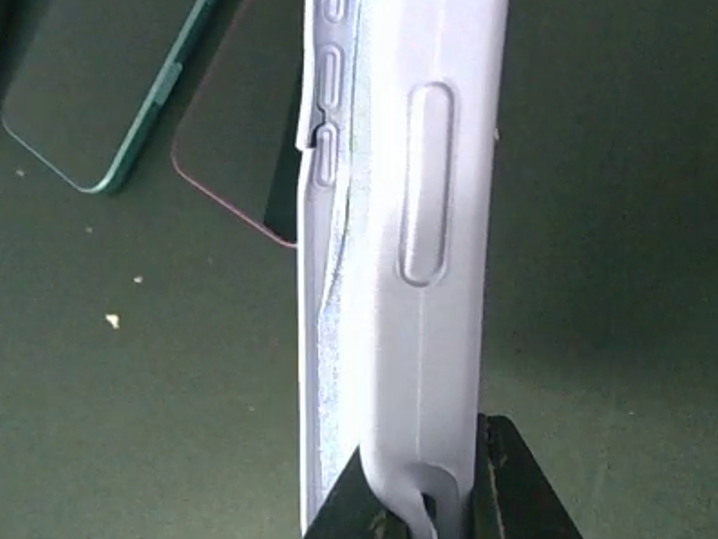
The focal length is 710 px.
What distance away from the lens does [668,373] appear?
180 millimetres

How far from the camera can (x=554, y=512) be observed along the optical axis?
67mm

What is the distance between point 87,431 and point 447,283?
0.236 meters

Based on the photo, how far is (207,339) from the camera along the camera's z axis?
0.246 m

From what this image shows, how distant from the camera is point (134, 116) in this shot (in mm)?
259

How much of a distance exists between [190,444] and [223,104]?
0.377 ft

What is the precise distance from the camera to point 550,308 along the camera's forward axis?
195mm

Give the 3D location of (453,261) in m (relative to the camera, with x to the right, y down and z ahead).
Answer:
(0.008, -0.001, 0.062)

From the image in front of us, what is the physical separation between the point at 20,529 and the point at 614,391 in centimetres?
22.1

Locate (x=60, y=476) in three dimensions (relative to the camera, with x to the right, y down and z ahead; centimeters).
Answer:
(-10.7, 7.4, 27.1)

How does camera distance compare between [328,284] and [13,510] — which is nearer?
[328,284]

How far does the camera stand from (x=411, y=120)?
60mm

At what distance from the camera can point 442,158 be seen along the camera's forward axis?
2.36 inches

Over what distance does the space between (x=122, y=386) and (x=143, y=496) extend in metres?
0.038

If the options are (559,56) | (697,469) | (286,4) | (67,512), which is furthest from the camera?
(67,512)

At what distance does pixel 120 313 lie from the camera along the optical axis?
0.867 ft

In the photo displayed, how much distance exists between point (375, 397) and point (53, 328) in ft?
0.798

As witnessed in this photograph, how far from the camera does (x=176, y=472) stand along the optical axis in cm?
24.8

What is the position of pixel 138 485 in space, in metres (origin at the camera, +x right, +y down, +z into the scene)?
(-0.075, 0.073, 0.255)

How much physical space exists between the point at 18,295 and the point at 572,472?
21.8 centimetres

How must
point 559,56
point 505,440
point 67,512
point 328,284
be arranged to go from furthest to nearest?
point 67,512
point 559,56
point 328,284
point 505,440

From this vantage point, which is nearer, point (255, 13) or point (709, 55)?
point (709, 55)

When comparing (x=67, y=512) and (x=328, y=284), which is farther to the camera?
(x=67, y=512)
